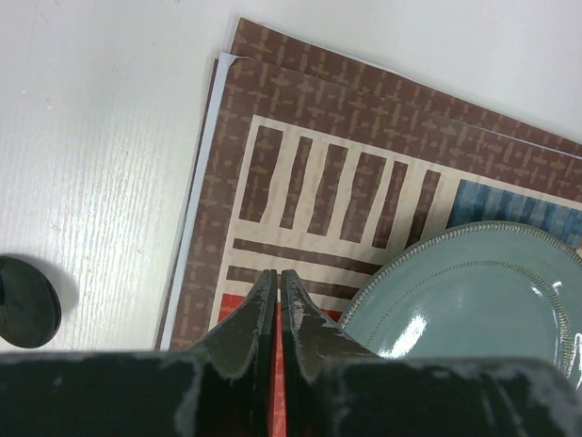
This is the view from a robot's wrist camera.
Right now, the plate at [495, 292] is 20 cm from the gripper tips.
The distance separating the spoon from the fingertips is 16 cm.
